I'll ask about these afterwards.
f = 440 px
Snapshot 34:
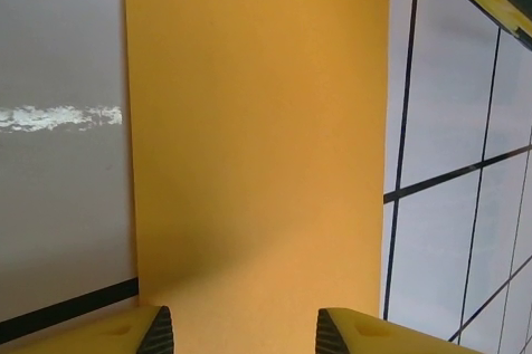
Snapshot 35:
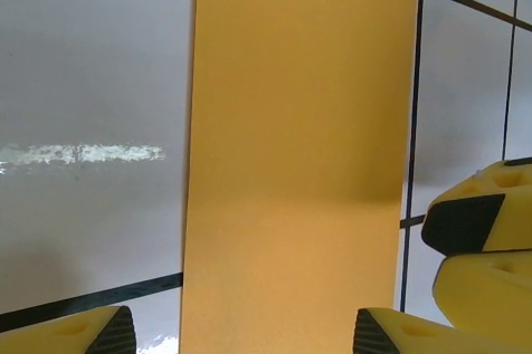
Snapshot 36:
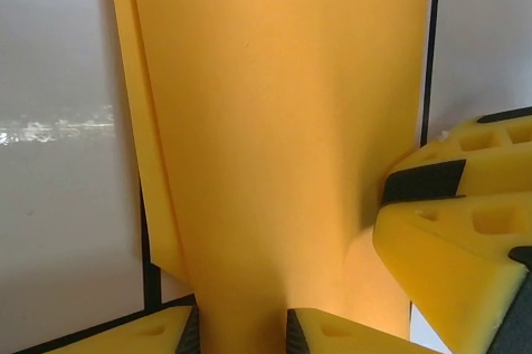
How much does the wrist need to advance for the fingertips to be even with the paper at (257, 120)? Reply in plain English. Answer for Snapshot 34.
3.5 centimeters ahead.
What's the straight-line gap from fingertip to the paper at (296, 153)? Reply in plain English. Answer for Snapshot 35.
It's 6.4 centimeters.
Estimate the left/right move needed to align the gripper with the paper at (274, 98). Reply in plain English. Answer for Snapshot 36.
About 0.6 centimeters right.
